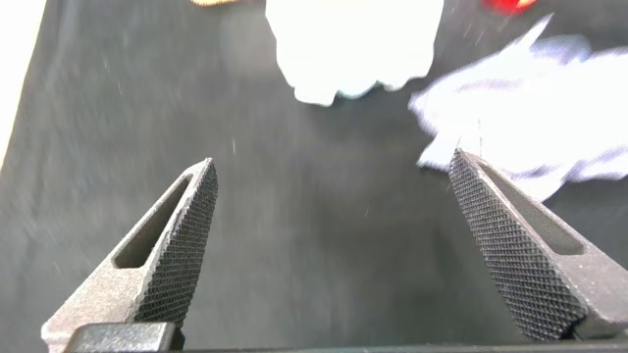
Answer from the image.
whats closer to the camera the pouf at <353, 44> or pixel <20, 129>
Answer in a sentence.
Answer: Of pixel <20, 129> and the pouf at <353, 44>, the one nearer the lens is the pouf at <353, 44>.
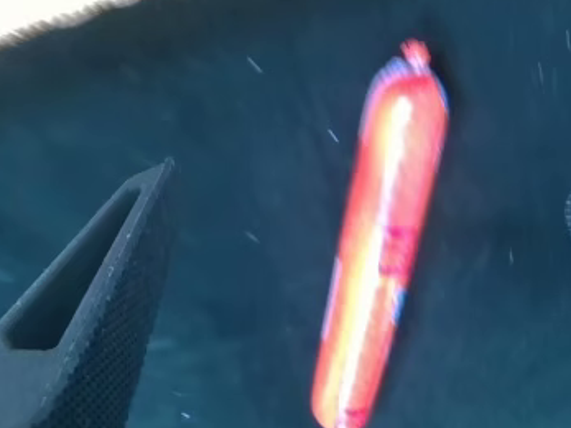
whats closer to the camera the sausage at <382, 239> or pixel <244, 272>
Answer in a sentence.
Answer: Of pixel <244, 272> and the sausage at <382, 239>, the one nearer the lens is the sausage at <382, 239>.
